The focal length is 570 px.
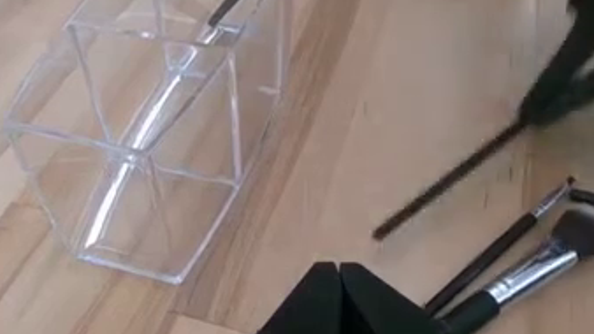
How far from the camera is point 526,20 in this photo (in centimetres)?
36.5

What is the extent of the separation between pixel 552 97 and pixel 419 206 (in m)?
0.08

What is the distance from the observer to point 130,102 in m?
0.30

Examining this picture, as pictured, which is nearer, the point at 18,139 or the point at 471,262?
the point at 471,262

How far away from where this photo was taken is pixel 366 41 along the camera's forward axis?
1.129ft

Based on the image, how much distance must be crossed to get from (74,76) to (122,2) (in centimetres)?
7.5

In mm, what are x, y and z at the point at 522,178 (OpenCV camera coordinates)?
(108, 6, 273)

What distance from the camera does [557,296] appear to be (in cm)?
23.0

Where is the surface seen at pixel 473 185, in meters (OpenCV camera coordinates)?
(0.083, 0.009, 0.269)

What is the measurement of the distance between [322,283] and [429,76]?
0.822 feet

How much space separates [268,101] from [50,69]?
4.95 inches

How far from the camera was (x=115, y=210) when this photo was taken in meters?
0.25

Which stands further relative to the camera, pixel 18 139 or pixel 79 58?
pixel 79 58

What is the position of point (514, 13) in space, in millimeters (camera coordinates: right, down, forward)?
(138, -98, 369)

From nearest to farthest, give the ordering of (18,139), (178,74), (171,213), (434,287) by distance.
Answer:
1. (434,287)
2. (171,213)
3. (18,139)
4. (178,74)

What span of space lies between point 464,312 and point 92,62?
0.788 ft

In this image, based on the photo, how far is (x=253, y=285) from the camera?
0.23 meters

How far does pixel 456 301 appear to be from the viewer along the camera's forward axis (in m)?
0.23

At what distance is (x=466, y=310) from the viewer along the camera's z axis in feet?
0.70

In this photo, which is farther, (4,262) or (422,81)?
(422,81)

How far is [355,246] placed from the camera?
243 mm

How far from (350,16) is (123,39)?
0.14 meters

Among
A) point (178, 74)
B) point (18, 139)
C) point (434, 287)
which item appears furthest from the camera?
point (178, 74)
